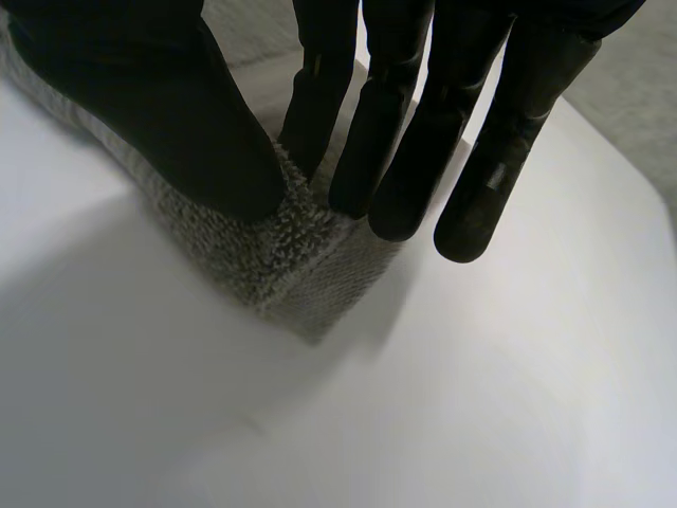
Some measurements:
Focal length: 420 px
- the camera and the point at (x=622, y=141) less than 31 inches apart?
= Yes.
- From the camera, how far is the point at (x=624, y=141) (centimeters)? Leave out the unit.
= 58.2
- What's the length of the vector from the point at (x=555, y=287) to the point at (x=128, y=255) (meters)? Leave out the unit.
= 0.279
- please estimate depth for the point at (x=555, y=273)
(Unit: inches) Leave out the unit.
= 12.2
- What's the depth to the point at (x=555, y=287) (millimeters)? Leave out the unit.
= 299
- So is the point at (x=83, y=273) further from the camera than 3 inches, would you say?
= Yes.
